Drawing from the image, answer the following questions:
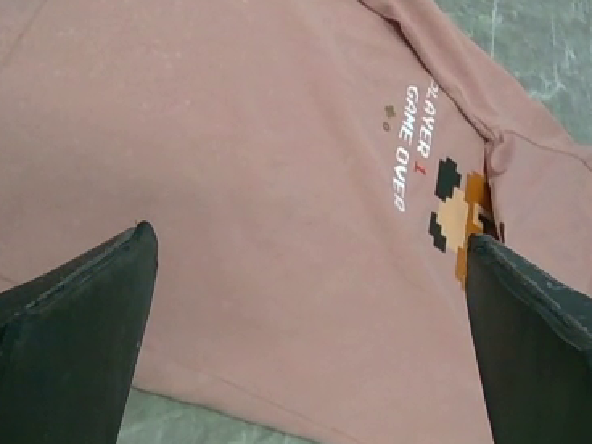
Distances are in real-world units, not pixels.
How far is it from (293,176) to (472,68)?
0.771 ft

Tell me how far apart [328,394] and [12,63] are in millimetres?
253

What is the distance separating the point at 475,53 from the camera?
55.9cm

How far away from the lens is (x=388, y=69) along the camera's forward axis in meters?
0.488

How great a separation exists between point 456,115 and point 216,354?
1.010ft

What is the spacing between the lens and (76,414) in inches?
4.34

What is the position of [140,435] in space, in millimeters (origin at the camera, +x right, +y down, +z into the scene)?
(-74, 101, 315)

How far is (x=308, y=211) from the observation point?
15.97 inches

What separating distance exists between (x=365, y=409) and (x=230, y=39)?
24.7cm

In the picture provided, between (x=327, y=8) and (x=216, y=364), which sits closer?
(x=216, y=364)

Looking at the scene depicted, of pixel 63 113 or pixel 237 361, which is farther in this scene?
pixel 237 361

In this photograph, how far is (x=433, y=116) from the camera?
1.683 feet

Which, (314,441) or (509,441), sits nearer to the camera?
(509,441)

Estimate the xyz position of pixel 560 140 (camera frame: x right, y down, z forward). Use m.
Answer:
(0.275, -0.084, 0.634)

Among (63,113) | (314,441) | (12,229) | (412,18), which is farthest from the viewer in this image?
(412,18)

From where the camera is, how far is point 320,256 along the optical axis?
40.5 centimetres

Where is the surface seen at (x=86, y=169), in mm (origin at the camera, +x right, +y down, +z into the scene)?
(-105, -27, 320)

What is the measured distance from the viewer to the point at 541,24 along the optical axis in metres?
0.683

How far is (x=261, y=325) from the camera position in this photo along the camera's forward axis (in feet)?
1.208

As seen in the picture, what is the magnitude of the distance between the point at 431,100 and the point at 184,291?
282 millimetres

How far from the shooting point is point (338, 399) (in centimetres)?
39.1

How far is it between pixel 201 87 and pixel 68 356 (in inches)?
11.25

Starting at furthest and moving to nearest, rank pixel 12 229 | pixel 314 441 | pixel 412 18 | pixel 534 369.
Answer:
pixel 412 18 → pixel 314 441 → pixel 12 229 → pixel 534 369
